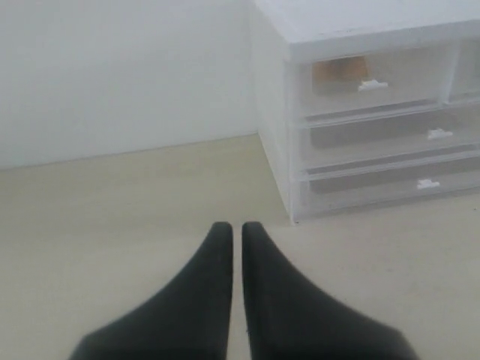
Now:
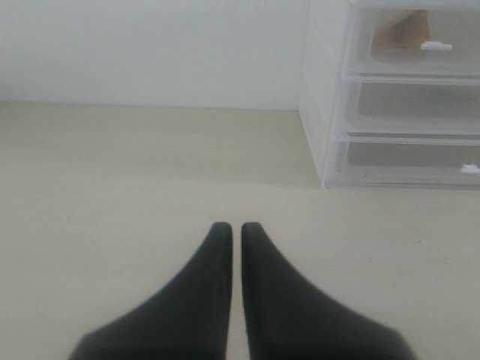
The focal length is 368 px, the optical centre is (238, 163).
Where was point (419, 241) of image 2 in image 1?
[388, 269]
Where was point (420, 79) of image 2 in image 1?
[364, 115]
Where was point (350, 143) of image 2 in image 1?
[310, 181]
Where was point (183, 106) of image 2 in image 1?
[144, 148]
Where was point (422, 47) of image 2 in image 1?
[360, 89]
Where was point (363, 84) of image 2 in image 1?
[311, 129]
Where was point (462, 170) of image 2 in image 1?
[418, 187]
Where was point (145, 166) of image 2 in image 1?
[115, 230]
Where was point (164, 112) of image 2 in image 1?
[126, 158]
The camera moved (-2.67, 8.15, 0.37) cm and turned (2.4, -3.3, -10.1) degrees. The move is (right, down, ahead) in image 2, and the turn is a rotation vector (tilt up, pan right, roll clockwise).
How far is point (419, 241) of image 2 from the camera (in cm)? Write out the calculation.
In image 1: (388, 269)
Lens distortion: small
With the camera's turn undone = (388, 269) rotated by (-2.4, 3.3, 10.1) degrees = (392, 316)
Shift in y = 316 - 241 = 75 px
Pixels from centre = 316 - 163 = 153 px
Depth = (focal length * move down - pixels from centre * move ahead) / shift = (368 * 8.15 - 153 * 0.37) / 75 = (2999.2 - 56.61) / 75 = 2942.59 / 75 = 39.2 cm
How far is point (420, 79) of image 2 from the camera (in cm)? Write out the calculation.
In image 1: (364, 115)
Lens distortion: small
With the camera's turn undone = (364, 115) rotated by (-2.4, 3.3, 10.1) degrees = (393, 155)
Shift in y = 155 - 79 = 76 px
Pixels from centre = 155 - 163 = -8 px
Depth = (focal length * move down - pixels from centre * move ahead) / shift = (368 * 8.15 - (-8) * 0.37) / 76 = (2999.2 - (-2.96)) / 76 = 3002.16 / 76 = 39.5 cm
